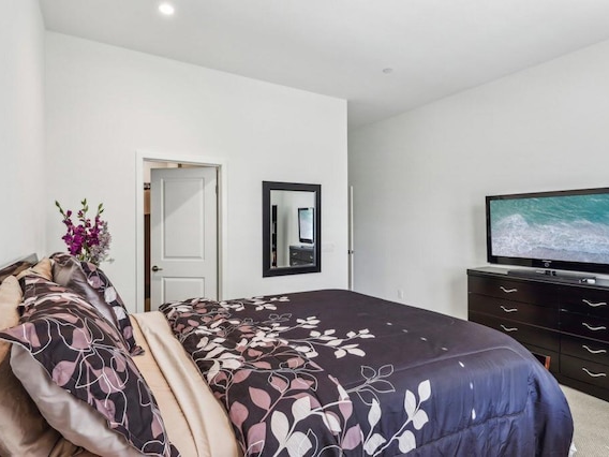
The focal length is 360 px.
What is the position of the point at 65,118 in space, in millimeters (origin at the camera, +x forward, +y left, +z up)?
(3107, 2040, 939)

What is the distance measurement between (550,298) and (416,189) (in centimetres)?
229

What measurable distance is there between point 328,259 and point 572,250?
2.49 metres

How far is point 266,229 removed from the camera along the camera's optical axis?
4.09m

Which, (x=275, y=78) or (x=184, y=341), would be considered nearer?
(x=184, y=341)

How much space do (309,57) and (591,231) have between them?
299 centimetres

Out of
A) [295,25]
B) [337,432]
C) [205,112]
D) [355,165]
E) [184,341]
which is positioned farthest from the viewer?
[355,165]

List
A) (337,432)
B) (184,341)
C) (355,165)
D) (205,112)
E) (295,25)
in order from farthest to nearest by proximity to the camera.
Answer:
1. (355,165)
2. (205,112)
3. (295,25)
4. (184,341)
5. (337,432)

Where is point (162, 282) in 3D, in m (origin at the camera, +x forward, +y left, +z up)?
(3.86, 1.51, -0.58)

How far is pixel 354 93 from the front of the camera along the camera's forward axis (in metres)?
4.52

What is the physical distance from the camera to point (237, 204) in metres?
3.93

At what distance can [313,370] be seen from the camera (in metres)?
1.32

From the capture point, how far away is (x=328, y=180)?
459cm

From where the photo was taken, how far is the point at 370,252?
5.85 metres

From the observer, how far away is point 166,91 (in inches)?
140

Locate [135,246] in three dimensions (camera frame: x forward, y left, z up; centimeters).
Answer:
(338, 157, -16)

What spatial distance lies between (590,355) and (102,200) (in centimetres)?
433

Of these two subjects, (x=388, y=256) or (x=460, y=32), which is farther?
(x=388, y=256)

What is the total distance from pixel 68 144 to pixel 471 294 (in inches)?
163

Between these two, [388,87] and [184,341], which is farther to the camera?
[388,87]

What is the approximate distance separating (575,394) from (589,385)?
13 cm

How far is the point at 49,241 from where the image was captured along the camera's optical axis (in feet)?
10.1

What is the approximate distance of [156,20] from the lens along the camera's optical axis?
2.92 metres
